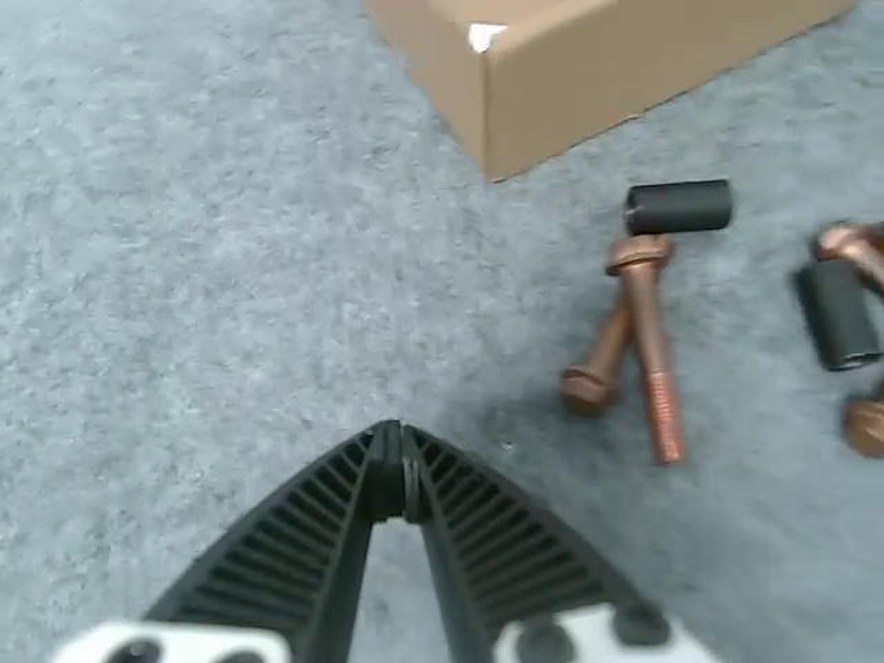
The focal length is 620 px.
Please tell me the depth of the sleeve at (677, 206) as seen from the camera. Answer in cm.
approximately 22.2 cm

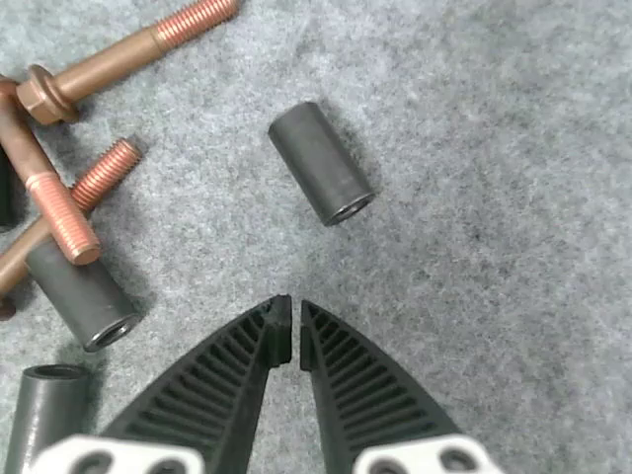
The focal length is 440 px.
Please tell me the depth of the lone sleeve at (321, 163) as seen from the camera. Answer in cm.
approximately 12.8 cm

